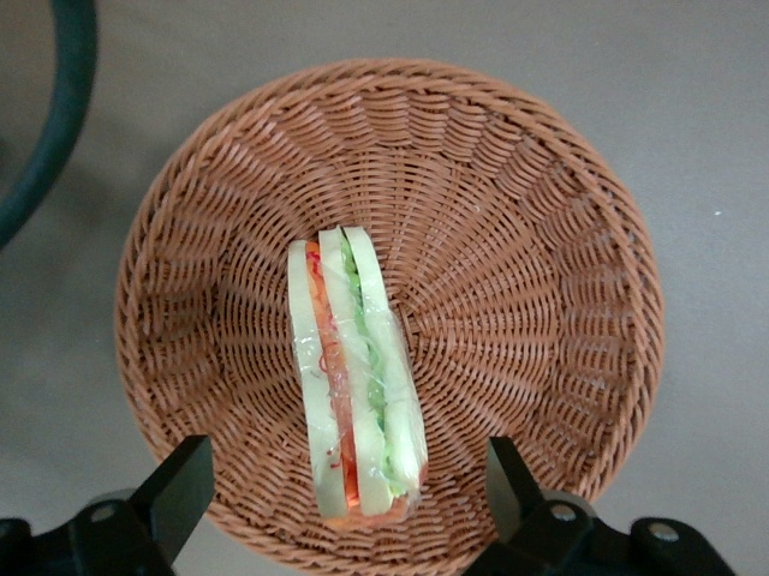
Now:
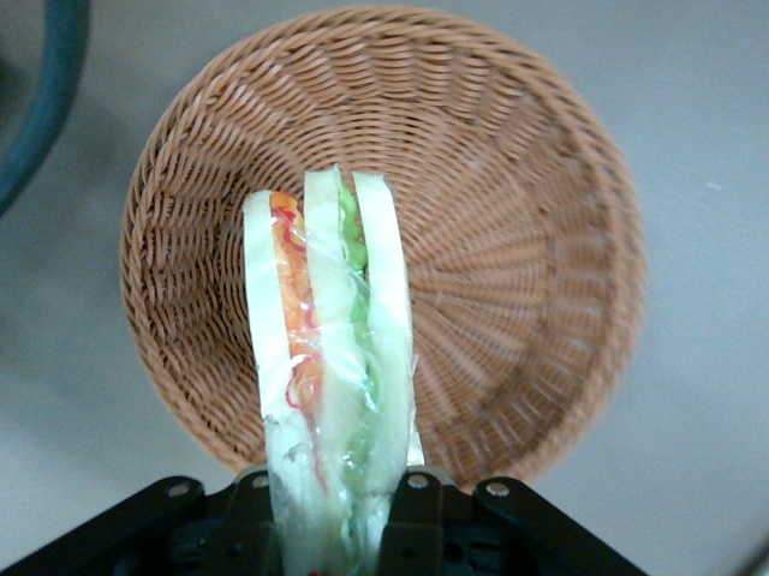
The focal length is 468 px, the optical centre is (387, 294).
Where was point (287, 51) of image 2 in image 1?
[282, 109]
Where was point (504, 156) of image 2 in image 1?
[506, 197]
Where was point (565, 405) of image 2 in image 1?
[594, 451]
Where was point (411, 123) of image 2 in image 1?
[409, 170]
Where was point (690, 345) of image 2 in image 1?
[706, 372]
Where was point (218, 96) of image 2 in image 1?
[211, 158]
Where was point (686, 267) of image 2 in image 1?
[695, 294]
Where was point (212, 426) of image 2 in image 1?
[221, 499]
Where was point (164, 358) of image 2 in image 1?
[166, 431]
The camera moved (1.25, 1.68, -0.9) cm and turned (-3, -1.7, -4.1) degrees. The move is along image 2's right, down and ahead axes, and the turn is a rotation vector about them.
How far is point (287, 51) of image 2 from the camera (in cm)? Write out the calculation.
Same point in image 1: (282, 109)
Lens distortion: small
Without the rotation = (282, 109) rotated by (3, 1.7, 4.1) degrees = (309, 75)
Disparity in y = 75 - 51 = 24 px
Pixels from centre = 75 - 294 = -219 px
Depth = (focal length * move down - pixels from centre * move ahead) / disparity = (468 * 1.68 - (-219) * (-0.9)) / 24 = (786.24 - 197.1) / 24 = 589.14 / 24 = 24.5 cm
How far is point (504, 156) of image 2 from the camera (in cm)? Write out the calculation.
Same point in image 1: (506, 197)
Lens distortion: small
Without the rotation = (506, 197) rotated by (3, 1.7, 4.1) degrees = (530, 180)
Disparity in x = 530 - 504 = 26 px
Pixels from centre = 530 - 387 = 143 px
Depth = (focal length * move right - pixels from centre * move ahead) / disparity = (468 * 1.25 - 143 * (-0.9)) / 26 = (585 - (-128.7)) / 26 = 713.7 / 26 = 27.5 cm
